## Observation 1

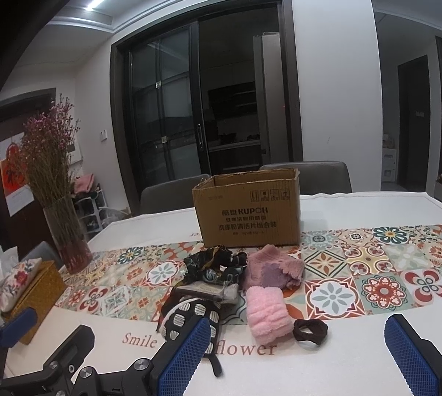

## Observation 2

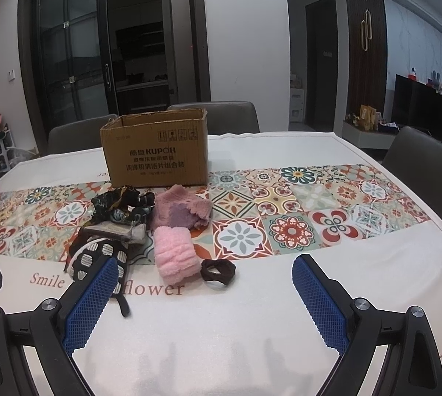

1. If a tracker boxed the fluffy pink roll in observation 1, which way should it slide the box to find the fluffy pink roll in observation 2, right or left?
left
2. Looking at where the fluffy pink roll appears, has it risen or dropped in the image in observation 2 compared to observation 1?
risen
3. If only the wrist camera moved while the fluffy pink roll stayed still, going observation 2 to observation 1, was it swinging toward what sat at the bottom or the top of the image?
the top
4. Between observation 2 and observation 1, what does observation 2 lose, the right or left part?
left
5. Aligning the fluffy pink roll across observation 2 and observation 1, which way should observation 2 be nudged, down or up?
down
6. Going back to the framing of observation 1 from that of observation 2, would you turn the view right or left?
left
